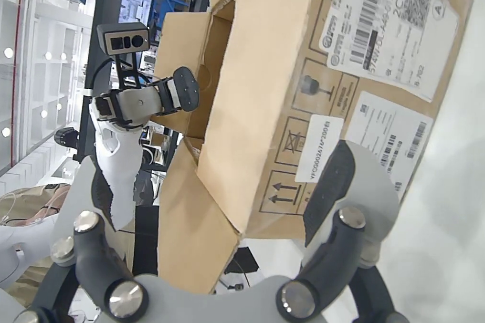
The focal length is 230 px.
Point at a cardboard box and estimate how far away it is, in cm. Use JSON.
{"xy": [281, 110], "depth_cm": 15.6}
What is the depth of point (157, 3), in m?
2.956
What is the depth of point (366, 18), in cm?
15.2
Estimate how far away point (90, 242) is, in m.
0.071
